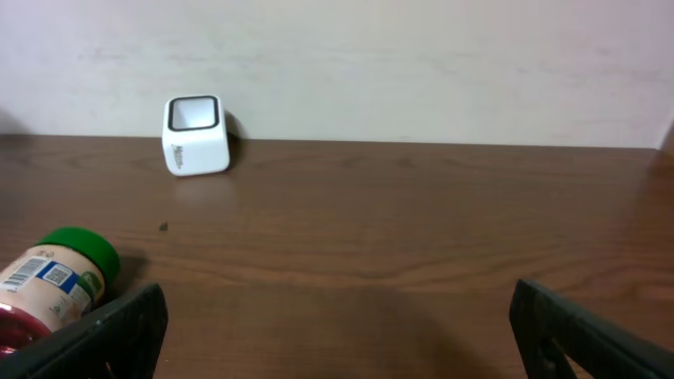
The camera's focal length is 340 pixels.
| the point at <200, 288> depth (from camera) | 12 inches. |
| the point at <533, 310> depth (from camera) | 3 inches. |
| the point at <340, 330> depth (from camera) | 11 inches. |
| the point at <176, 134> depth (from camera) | 19 inches. |
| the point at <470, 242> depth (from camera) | 14 inches. |
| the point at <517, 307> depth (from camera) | 4 inches. |
